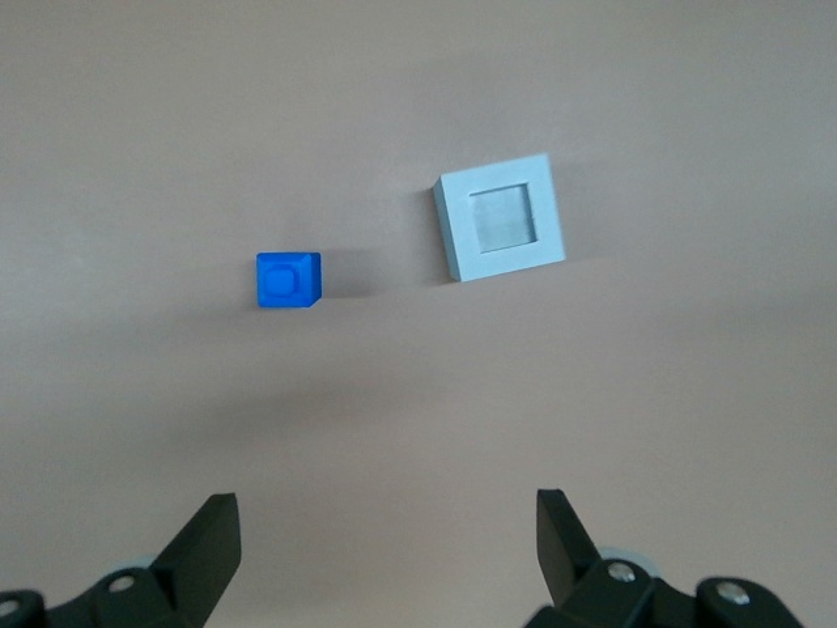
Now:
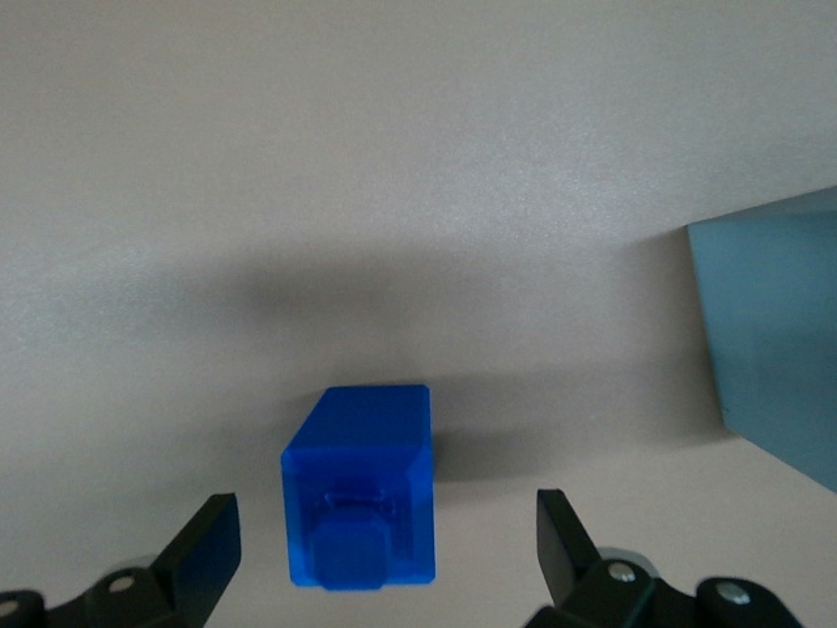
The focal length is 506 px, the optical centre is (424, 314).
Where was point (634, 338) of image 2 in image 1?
[414, 231]
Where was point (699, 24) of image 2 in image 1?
[440, 98]
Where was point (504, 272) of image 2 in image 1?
[356, 200]
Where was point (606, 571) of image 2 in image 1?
on the gripper
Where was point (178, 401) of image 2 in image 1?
[206, 252]
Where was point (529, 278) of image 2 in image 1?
[367, 202]
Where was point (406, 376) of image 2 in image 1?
[312, 244]
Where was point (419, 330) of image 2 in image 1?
[318, 224]
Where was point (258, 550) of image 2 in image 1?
[240, 325]
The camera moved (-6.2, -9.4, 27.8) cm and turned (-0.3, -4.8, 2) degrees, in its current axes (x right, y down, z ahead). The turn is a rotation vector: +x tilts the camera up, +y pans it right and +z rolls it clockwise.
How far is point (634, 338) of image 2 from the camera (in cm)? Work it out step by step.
Match in image 1: (414, 231)
Lens distortion: small
Without the rotation = (414, 231) rotated by (0.3, 4.8, -2) degrees = (453, 228)
Disparity in x = 453 − 634 = -181 px
Pixels from centre = 453 − 424 = 29 px
Depth = (focal length × move right − pixels from centre × move ahead) / disparity = (506 × (-6.2) − 29 × 27.8) / (-181) = (-3137.2 − 806.2) / (-181) = -3943.4 / (-181) = 21.8 cm
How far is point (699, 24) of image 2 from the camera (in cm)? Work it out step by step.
Match in image 1: (440, 98)
Lens distortion: small
Without the rotation = (440, 98) rotated by (0.3, 4.8, -2) degrees = (475, 92)
Disparity in x = 475 − 699 = -224 px
Pixels from centre = 475 − 424 = 51 px
Depth = (focal length × move right − pixels from centre × move ahead) / disparity = (506 × (-6.2) − 51 × 27.8) / (-224) = (-3137.2 − 1417.8) / (-224) = -4555 / (-224) = 20.3 cm
